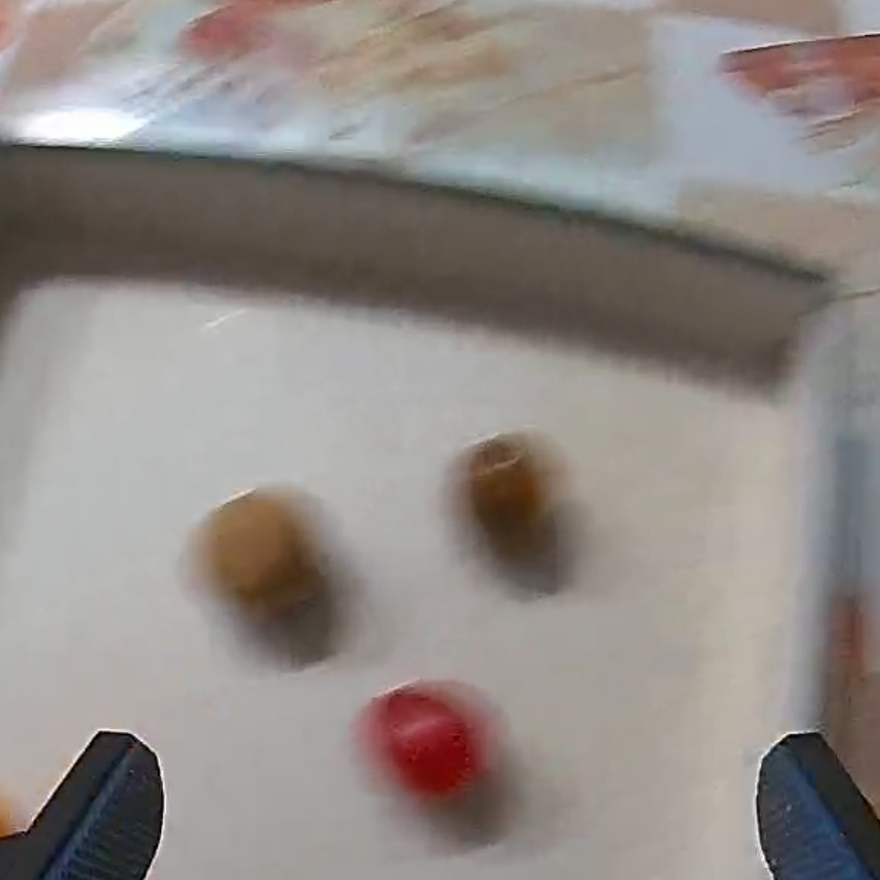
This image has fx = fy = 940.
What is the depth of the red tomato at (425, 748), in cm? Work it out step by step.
Real size ~ 2.2 cm
Endpoints: (391, 781), (475, 702)
Size in the image = sqrt((475 - 391)**2 + (781 - 702)**2) = 115 px
Depth = focal length * real size / size in the image = 940 * 2.2 / 115 = 18.0 cm
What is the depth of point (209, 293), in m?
0.218
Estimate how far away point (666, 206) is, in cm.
23.1
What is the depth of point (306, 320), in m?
0.216
